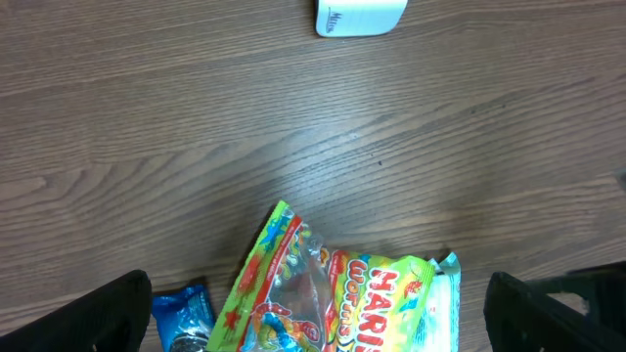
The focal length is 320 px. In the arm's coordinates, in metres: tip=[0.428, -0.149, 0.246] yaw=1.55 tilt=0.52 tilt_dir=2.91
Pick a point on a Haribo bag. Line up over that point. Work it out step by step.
Haribo bag: pixel (318, 299)
Going straight down, the gripper lands at: (285, 220)
Offset right in the picture: about 0.034 m
Offset up in the picture: about -0.077 m
Picture right, in the arm's axes = (cos(yaw), sin(yaw)) = (cos(1.55), sin(1.55)) = (0.021, 1.000)
Picture up, in the arm's axes = (-sin(yaw), cos(yaw)) = (-1.000, 0.021)
Move = offset right * picture right + offset up * picture up = 0.034 * (0.021, 1.000) + (-0.077) * (-1.000, 0.021) = (0.078, 0.032) m
Goal = tip + move = (0.428, -0.149) + (0.078, 0.032) = (0.506, -0.117) m
Length of the move = sqrt(0.078^2 + 0.032^2) = 0.084 m
Already lined up (within 0.02 m)? 0.084 >= 0.02, so no
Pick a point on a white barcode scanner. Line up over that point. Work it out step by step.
White barcode scanner: pixel (348, 18)
Going straight down, the gripper lands at: (285, 220)
Offset right in the picture: about 0.059 m
Offset up in the picture: about 0.206 m
Picture right, in the arm's axes = (cos(yaw), sin(yaw)) = (cos(1.55), sin(1.55)) = (0.021, 1.000)
Picture up, in the arm's axes = (-sin(yaw), cos(yaw)) = (-1.000, 0.021)
Move = offset right * picture right + offset up * picture up = 0.059 * (0.021, 1.000) + 0.206 * (-1.000, 0.021) = (-0.205, 0.063) m
Goal = tip + move = (0.428, -0.149) + (-0.205, 0.063) = (0.223, -0.086) m
Length of the move = sqrt((-0.205)^2 + 0.063^2) = 0.214 m
Already lined up (within 0.02 m)? 0.214 >= 0.02, so no
